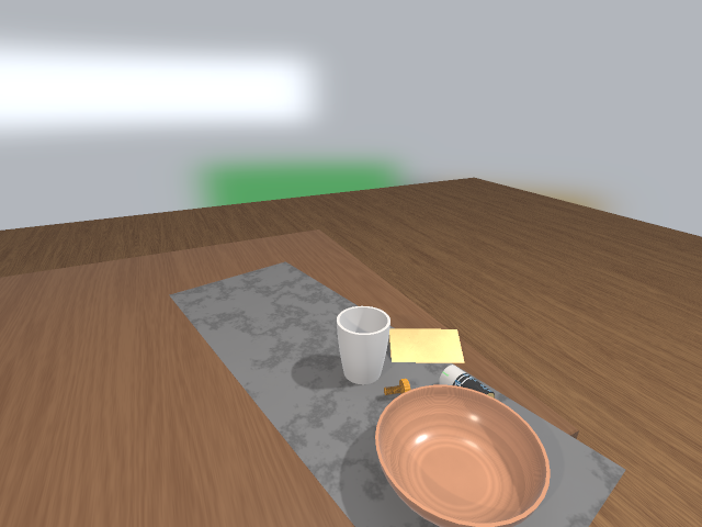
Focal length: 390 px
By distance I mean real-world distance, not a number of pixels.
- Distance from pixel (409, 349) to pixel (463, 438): 0.16 m
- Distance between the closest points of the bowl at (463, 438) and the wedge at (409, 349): 0.11 m
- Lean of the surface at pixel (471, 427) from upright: 50°
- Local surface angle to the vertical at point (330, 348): 90°
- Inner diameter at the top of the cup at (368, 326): 0.06 m
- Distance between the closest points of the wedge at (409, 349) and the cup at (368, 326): 0.02 m
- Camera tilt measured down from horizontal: 24°
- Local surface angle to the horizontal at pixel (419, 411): 54°
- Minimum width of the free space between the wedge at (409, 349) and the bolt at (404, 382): 0.06 m
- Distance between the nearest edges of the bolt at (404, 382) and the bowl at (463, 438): 0.04 m
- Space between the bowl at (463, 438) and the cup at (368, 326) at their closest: 0.07 m
